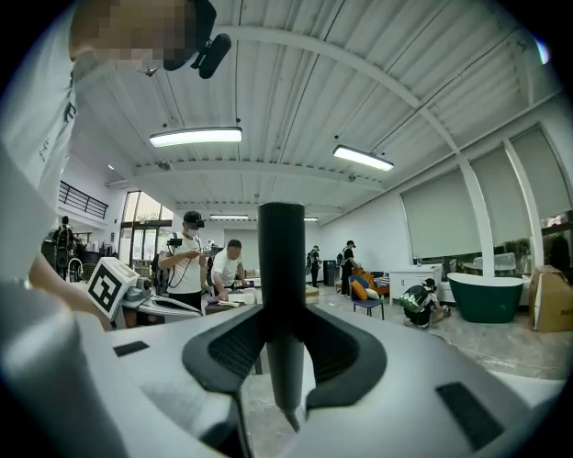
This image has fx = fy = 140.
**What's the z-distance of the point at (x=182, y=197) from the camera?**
Somewhere near 3.18 m.

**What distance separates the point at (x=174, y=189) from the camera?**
It's 2.74 m away.

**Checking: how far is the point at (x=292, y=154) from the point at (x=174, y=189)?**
Close to 2.83 m.

